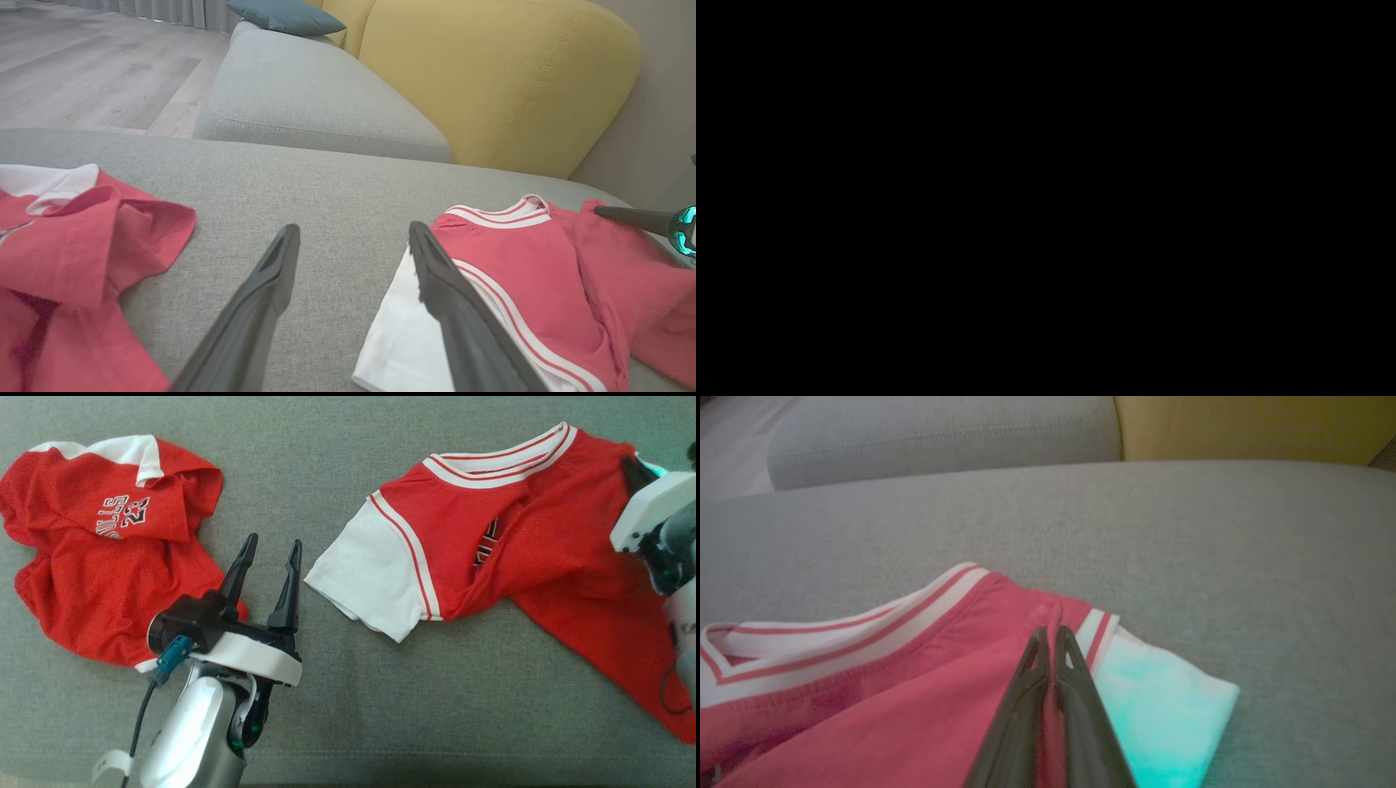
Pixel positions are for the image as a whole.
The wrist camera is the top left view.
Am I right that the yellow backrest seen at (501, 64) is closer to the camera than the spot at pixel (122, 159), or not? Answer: No
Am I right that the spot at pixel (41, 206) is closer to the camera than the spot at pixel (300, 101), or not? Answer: Yes
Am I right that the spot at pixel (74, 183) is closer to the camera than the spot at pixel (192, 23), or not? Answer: Yes
